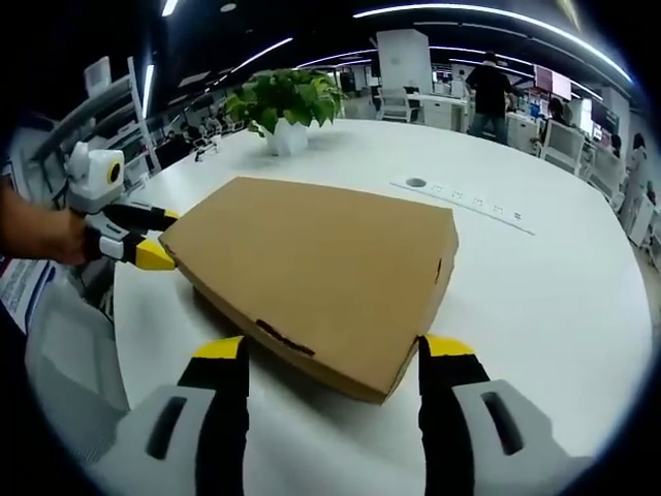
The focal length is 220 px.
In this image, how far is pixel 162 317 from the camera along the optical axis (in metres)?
0.232

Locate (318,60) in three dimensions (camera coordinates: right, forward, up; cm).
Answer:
(-36.2, 459.5, 529.8)

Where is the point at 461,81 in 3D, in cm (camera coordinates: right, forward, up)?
(299.7, 326.7, 377.4)

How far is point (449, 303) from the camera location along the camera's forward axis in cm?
20.1

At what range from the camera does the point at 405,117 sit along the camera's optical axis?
2.671 m

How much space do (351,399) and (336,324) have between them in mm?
98

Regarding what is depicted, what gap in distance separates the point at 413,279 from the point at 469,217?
0.256m

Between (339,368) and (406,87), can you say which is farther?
(406,87)

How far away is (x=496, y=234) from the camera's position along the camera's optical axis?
26.2 cm

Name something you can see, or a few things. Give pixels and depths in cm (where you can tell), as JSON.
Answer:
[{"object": "cable port", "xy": [416, 183]}, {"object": "table", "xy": [558, 300]}, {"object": "potted plant", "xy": [287, 103], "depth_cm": 52.0}, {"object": "socket strip", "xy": [475, 202], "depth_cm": 32.9}]

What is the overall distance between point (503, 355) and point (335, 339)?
0.180 metres

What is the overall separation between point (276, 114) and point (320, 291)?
556 millimetres

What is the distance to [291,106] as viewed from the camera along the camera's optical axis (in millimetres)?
527

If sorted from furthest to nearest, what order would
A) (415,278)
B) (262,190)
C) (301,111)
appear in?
(301,111), (262,190), (415,278)

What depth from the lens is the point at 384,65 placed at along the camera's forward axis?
12.579 feet

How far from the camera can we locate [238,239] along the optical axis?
17.8 centimetres

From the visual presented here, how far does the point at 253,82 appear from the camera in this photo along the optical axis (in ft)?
1.534

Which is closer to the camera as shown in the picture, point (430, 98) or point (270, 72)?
point (270, 72)
